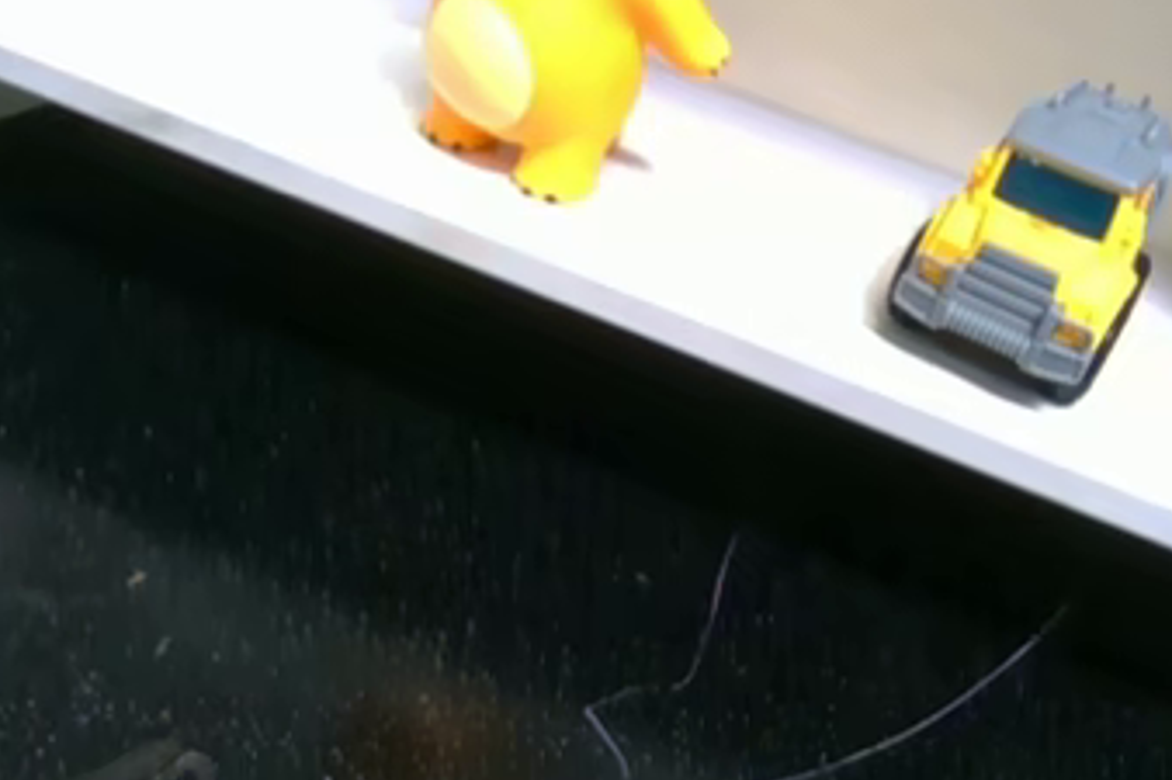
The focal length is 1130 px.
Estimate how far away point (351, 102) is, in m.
0.37
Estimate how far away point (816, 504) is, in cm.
41.2
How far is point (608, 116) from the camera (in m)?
0.33
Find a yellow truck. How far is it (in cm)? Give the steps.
Location: (1024, 272)
Edges: (969, 183), (1145, 273)
Size in the image = √((1145 - 969)² + (273 - 183)²) = 198 px
Physical size ≈ 5.3 cm
Distance from the camera = focal length × physical size / size in the image = 1130 × 5.3 / 198 = 30.2 cm
